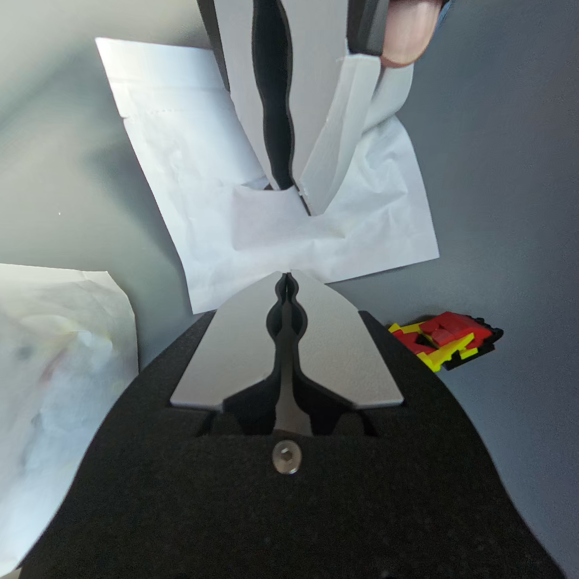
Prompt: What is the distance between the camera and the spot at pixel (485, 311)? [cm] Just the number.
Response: 13.2

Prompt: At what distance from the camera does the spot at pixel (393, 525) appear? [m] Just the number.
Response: 0.041

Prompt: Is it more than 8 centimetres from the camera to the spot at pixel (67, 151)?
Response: Yes.

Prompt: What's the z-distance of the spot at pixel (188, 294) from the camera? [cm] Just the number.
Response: 15.3

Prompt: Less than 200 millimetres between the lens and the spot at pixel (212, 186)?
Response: Yes.

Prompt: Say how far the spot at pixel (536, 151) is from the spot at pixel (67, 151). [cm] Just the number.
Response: 30.6

